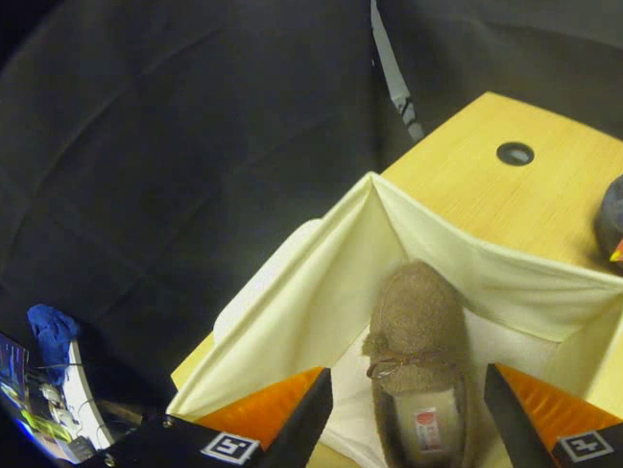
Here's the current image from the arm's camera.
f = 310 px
sensor-to-cream fabric storage box at 325,294 distance	24.5 cm
the wooden worktop at 527,208 observed depth	32.1 cm
camera-to-spot at pixel 419,235 distance	21.4 cm
depth order the spot at pixel 179,235 vs the spot at pixel 559,258 - farther	The spot at pixel 179,235
measured distance the wooden worktop at 527,208 to the cream fabric storage box at 325,294	28.0 cm
distance camera to the spot at pixel 310,112	70.0 cm
